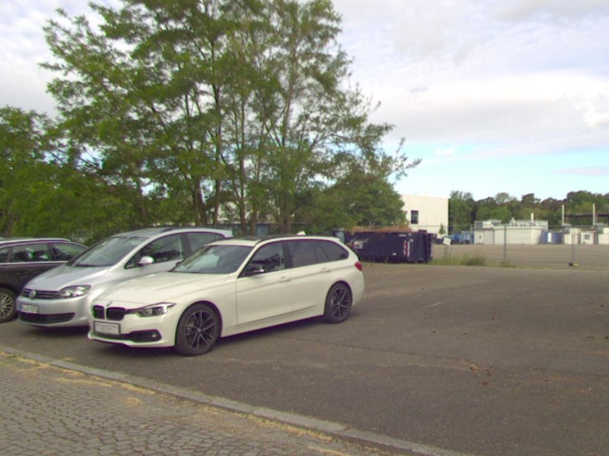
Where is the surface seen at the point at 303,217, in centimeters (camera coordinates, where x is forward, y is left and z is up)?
(2313, 0, 37)

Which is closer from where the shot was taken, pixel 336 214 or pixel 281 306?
pixel 281 306

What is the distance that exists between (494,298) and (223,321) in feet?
21.6

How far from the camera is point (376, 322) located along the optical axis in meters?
10.5

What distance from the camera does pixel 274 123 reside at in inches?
865

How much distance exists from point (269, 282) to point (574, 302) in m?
6.35

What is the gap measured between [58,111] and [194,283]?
49.3 feet

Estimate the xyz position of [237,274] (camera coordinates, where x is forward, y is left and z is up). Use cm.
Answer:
(905, 90, -61)

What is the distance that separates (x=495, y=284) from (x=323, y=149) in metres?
9.44

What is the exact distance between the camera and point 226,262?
10.7 metres

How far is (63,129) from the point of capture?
19582mm

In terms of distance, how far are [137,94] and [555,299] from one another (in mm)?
11713

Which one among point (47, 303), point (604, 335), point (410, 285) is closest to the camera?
point (604, 335)

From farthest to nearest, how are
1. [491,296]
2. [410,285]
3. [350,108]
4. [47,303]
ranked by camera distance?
[350,108] > [410,285] > [491,296] > [47,303]

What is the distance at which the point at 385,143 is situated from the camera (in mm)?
22941

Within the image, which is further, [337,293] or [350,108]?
[350,108]

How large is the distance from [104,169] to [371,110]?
35.7 ft

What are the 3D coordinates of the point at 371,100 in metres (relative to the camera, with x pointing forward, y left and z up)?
(24.84, -2.62, 4.79)

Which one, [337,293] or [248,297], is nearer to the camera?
[248,297]

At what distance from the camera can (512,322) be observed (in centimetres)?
993

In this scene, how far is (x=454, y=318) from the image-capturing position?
10591mm

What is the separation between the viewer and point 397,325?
10113 millimetres

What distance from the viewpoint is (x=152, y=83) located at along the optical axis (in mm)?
19489
